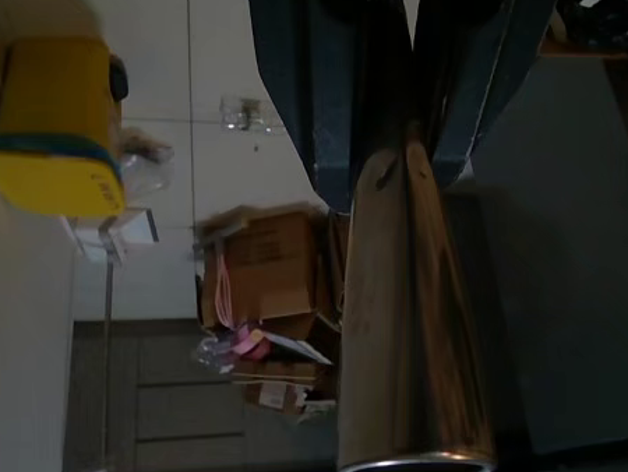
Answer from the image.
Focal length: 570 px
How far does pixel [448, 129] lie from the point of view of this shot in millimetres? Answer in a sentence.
The camera is separated from pixel [448, 129] by 78 mm.
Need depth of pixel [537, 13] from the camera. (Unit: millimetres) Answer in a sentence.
The depth of pixel [537, 13] is 67 mm.
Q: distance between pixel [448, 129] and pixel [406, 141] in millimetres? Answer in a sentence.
The distance from pixel [448, 129] to pixel [406, 141] is 11 mm.
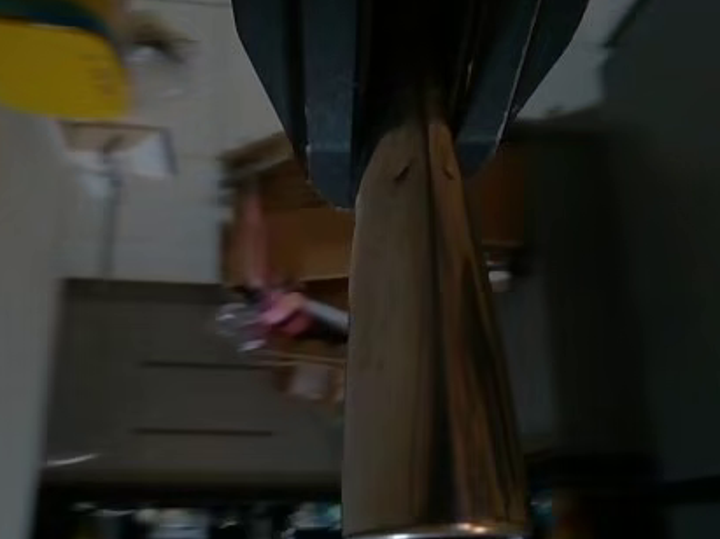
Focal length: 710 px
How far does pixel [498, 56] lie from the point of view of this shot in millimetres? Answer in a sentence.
The camera is separated from pixel [498, 56] by 77 mm.
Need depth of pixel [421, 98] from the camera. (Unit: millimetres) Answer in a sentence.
The depth of pixel [421, 98] is 74 mm.
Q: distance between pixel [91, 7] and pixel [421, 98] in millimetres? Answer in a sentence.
The distance from pixel [91, 7] to pixel [421, 98] is 928 mm.
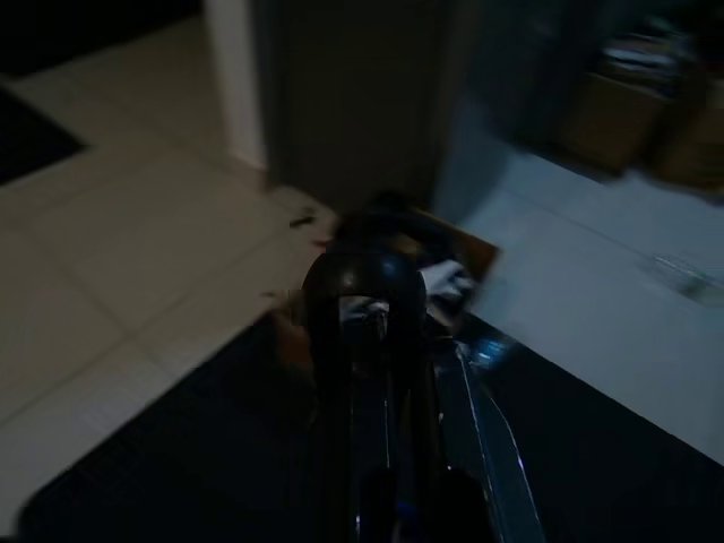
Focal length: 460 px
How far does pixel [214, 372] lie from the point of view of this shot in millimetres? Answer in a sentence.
The camera is separated from pixel [214, 372] by 875 mm.
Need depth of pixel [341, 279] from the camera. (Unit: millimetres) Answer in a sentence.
The depth of pixel [341, 279] is 94 mm.
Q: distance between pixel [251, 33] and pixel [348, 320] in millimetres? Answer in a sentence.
The distance from pixel [251, 33] to pixel [348, 320] is 1037 mm.
